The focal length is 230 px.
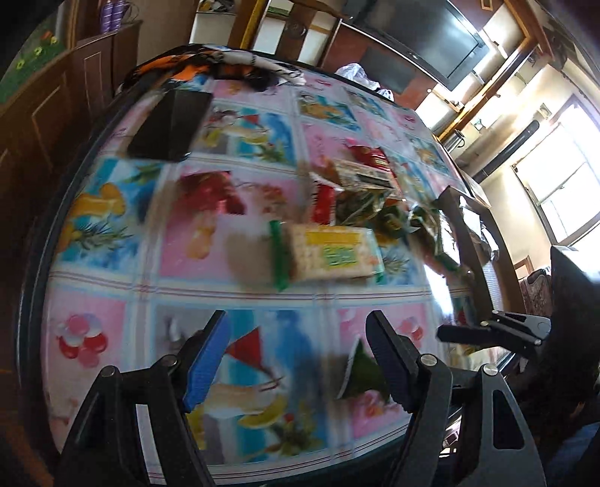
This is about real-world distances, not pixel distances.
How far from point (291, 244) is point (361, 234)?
2.89 inches

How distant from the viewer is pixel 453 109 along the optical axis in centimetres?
163.7

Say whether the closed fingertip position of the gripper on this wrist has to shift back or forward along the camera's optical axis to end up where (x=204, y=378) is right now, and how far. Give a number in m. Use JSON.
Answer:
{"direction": "back", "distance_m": 0.056}

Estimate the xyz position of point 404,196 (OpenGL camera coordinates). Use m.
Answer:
(0.166, 0.088, -0.330)

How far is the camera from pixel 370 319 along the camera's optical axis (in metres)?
0.11

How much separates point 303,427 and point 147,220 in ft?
0.70

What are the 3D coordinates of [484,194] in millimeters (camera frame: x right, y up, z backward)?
(1715, 532, -1572)

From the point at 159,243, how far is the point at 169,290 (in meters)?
0.04

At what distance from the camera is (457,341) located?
6.43 inches

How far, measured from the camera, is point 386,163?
0.32m

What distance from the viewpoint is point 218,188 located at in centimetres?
17.0

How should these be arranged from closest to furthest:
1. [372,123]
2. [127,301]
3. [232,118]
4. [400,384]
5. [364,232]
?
1. [400,384]
2. [127,301]
3. [364,232]
4. [232,118]
5. [372,123]

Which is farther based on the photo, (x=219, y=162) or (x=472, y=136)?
(x=472, y=136)

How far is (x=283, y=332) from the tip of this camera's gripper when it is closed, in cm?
5.0

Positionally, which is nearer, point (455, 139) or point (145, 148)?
point (145, 148)

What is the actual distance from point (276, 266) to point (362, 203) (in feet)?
0.38

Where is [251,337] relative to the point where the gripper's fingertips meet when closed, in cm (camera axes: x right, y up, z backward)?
(-3.5, -2.9, -3.0)

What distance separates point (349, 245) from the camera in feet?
0.68

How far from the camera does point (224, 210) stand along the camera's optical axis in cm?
17.2

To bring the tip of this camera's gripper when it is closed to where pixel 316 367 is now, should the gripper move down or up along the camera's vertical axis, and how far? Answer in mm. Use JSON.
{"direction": "down", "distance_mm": 57}

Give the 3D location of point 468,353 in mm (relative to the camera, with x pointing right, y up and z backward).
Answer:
(243, -145, -240)

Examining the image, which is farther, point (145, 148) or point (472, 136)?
point (472, 136)

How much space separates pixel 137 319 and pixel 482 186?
3.40 metres

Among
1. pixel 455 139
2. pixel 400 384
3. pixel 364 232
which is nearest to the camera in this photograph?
pixel 400 384

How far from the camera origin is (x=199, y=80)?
294 millimetres

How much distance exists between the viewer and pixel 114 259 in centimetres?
14.0

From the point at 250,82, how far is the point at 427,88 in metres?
2.03
